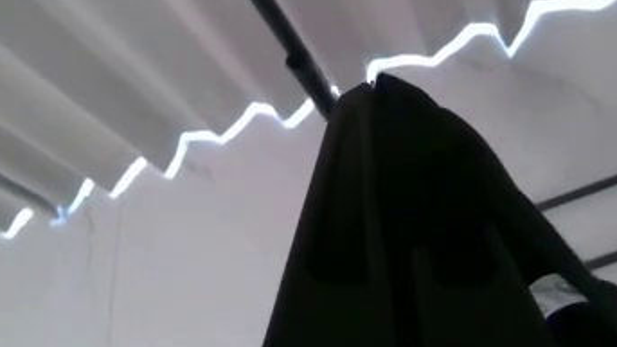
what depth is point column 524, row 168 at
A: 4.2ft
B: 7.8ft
A
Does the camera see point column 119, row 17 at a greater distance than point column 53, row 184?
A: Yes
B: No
B
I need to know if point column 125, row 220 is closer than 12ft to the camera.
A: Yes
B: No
A
